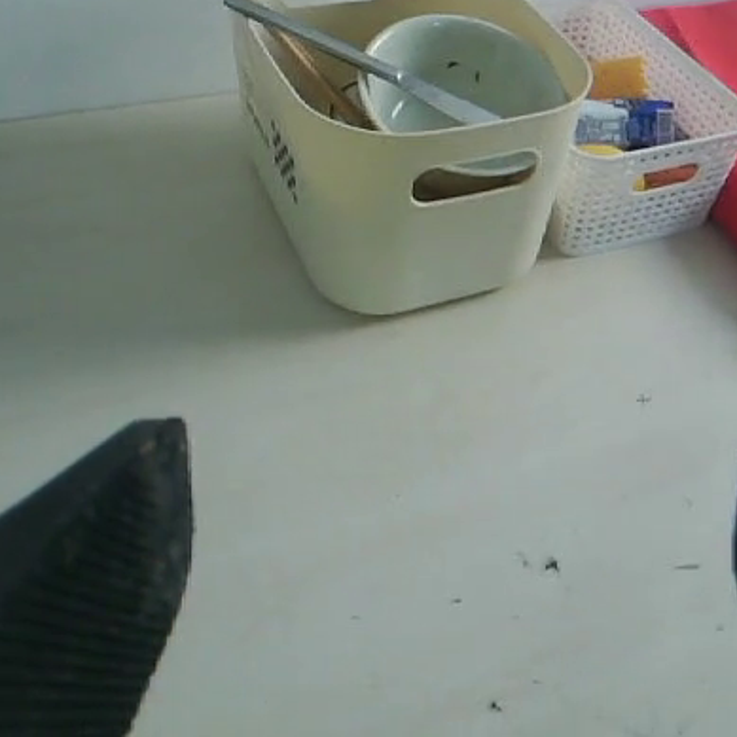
Question: You're trying to reach the bin located at column 366, row 216. Move left or right?
Answer: left

Question: Give me the depth of the bin located at column 366, row 216.
Answer: 50.2cm

